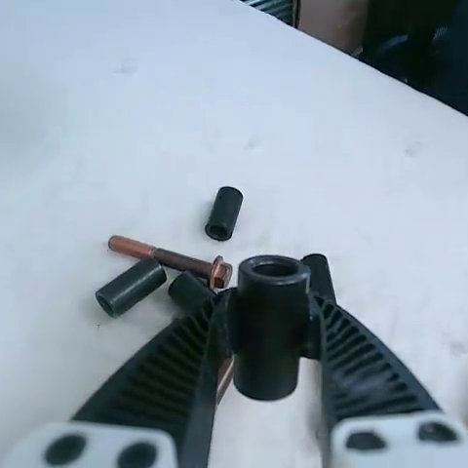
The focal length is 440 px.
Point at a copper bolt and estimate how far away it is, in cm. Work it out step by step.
Location: (217, 272)
Opposite edges: (117, 235), (230, 277)
Apparent size = √((230 − 117)² + (277 − 235)²) = 121 px
True size ≈ 7.4 cm
Depth = focal length × true size ÷ apparent size = 440 × 7.4 ÷ 121 = 26.9 cm
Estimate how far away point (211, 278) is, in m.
0.249
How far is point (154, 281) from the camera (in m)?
0.244
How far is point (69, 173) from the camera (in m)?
0.301
